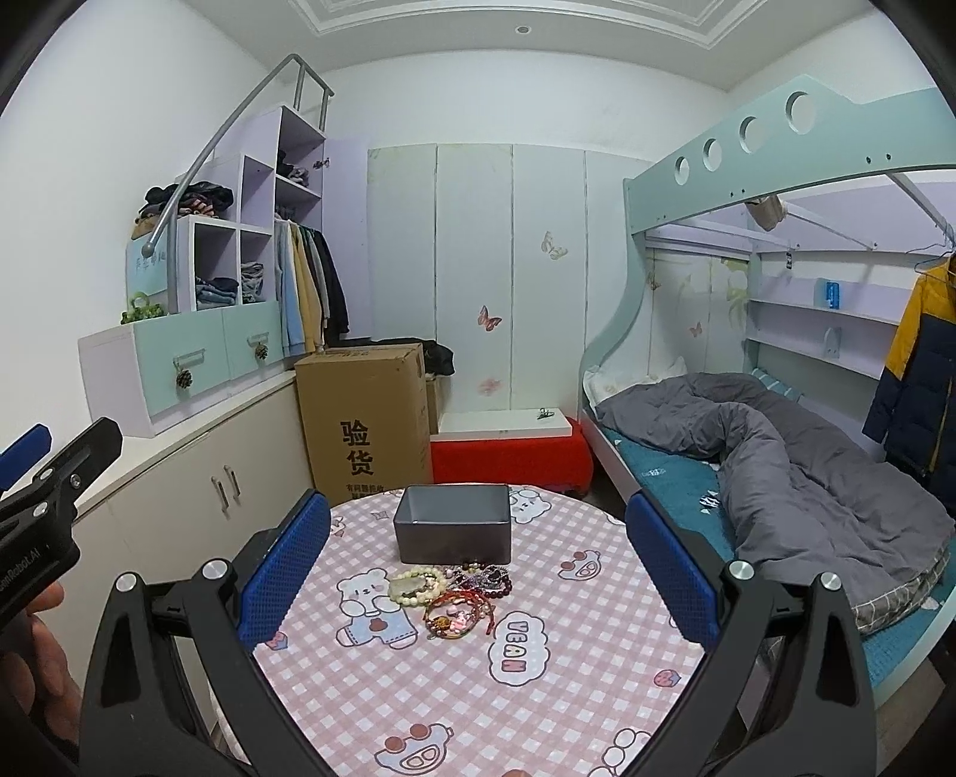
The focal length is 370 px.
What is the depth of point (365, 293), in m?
1.781
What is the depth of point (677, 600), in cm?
6.8
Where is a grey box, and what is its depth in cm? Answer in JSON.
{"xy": [443, 524], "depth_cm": 41.7}
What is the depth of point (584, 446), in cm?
168.9
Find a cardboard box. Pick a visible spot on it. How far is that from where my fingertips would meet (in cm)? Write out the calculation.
Where the fingertips would meet: at (480, 491), depth ≈ 12.9 cm
Cardboard box: at (436, 384), depth ≈ 178.0 cm
Ahead = object depth - fingertip depth = 178.0 - 12.9 = 165.1 cm
Right of the fingertips ≈ -19.8 cm
Down from the fingertips ≈ -5.9 cm
Total distance = √(ahead² + right² + down²) = √(165.1² + (-19.8)² + (-5.9)²) = 166.4 cm
